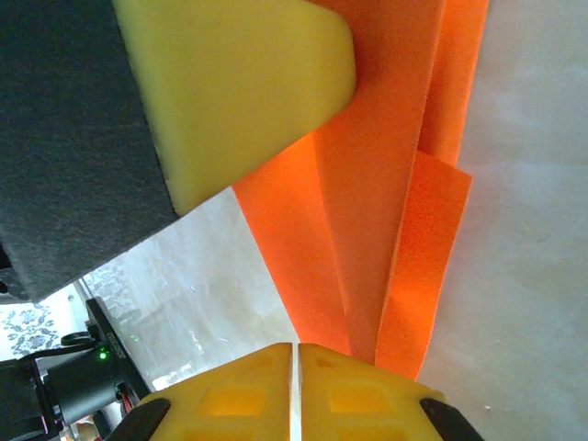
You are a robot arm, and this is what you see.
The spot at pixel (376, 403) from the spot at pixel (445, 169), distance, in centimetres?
I get 5 cm.
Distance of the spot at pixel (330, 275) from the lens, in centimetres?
Looks like 10 cm.
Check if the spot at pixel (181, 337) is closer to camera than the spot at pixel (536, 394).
No
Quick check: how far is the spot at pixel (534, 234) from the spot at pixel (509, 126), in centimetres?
I'd say 2 cm.
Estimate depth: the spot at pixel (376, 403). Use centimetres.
I'd say 7 cm.
